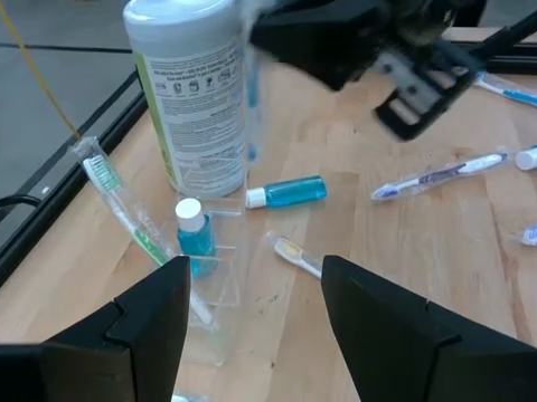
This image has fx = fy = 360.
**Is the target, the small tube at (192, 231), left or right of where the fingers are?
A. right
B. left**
B. left

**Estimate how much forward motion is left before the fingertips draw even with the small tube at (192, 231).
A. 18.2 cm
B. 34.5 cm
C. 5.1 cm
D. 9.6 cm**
A. 18.2 cm

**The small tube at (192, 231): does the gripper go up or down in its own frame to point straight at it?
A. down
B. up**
A. down

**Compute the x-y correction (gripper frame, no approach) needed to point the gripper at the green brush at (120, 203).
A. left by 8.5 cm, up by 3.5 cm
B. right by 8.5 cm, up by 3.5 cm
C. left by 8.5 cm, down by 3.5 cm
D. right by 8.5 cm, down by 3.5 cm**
C. left by 8.5 cm, down by 3.5 cm

